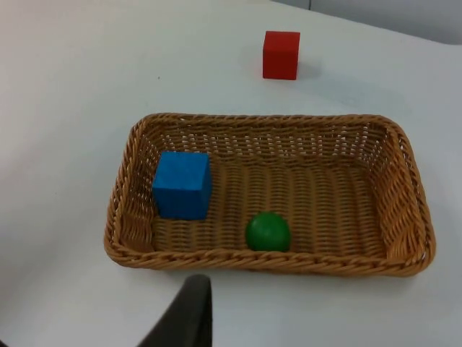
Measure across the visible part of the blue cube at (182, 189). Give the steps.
Physical size ~ 7.0 cm
Edge pixels: (182, 152), (182, 219)
Size in the image = 219 - 152 = 67 px
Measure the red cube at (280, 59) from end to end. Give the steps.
Physical size ~ 6.5 cm
Edge pixels: (279, 79), (282, 32)
Size in the image = sqrt((282 - 279)**2 + (79 - 32)**2) = 47 px
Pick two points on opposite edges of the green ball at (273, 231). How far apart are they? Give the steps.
Physical size ~ 4.2 cm
Edge pixels: (245, 231), (289, 231)
Size in the image = 289 - 245 = 44 px
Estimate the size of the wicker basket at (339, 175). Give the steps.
Physical size ~ 29.8 cm
Edge pixels: (112, 192), (424, 196)
Size in the image = sqrt((424 - 112)**2 + (196 - 192)**2) = 312 px
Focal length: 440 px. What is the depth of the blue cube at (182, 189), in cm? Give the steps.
Distance from the camera = focal length * physical size / size in the image = 440 * 7.0 / 67 = 46.0 cm
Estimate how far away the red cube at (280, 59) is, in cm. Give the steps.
Distance from the camera = focal length * physical size / size in the image = 440 * 6.5 / 47 = 60.9 cm
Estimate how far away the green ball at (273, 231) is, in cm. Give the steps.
Distance from the camera = focal length * physical size / size in the image = 440 * 4.2 / 44 = 42.0 cm
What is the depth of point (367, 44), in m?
0.70
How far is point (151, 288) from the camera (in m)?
0.43
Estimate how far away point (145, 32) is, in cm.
74.5
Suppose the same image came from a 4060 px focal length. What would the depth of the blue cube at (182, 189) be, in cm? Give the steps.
Distance from the camera = focal length * physical size / size in the image = 4060 * 7.0 / 67 = 424.2 cm
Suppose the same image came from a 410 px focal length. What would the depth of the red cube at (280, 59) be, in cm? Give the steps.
Distance from the camera = focal length * physical size / size in the image = 410 * 6.5 / 47 = 56.7 cm
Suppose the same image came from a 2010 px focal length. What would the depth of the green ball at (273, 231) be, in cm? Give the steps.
Distance from the camera = focal length * physical size / size in the image = 2010 * 4.2 / 44 = 191.9 cm
